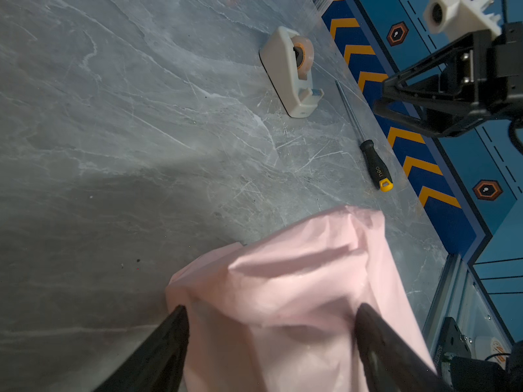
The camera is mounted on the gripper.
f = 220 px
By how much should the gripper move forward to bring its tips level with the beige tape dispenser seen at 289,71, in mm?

295 mm.

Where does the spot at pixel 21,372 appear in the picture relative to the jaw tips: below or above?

Below.

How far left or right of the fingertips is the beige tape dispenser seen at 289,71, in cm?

Right: 2.9 cm.

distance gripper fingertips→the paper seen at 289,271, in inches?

1.1 in.

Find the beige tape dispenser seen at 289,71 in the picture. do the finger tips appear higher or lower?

Lower.

